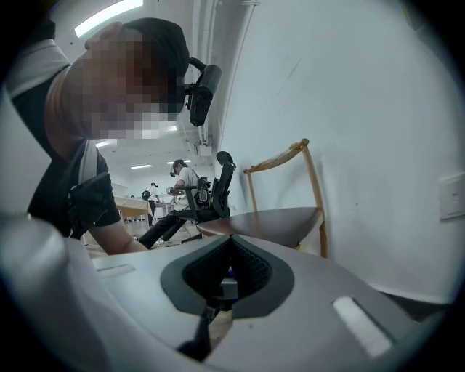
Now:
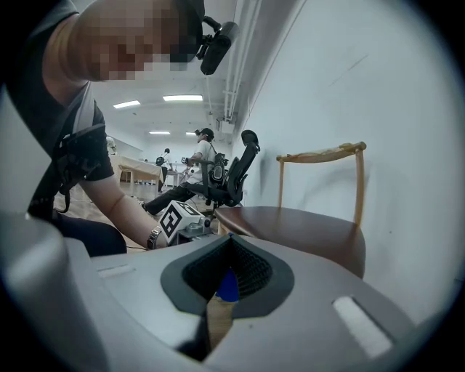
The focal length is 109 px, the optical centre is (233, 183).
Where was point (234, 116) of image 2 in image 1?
[209, 139]
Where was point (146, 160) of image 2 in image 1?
[132, 196]
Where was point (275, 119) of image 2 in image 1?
[242, 136]
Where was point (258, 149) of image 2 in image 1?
[234, 166]
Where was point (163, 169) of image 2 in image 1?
[151, 202]
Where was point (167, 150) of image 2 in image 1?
[152, 184]
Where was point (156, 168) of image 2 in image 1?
[143, 202]
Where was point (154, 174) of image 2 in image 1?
[142, 208]
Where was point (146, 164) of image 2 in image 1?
[133, 200]
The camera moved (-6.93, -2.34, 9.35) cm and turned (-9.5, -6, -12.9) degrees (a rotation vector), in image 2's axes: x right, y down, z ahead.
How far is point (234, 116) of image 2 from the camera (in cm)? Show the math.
Match in image 1: (209, 139)
Lens distortion: too large to triangulate
Depth ~ 392.6 cm
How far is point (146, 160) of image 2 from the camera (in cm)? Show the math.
Match in image 1: (132, 196)
Lens distortion: too large to triangulate
Depth ~ 486.0 cm
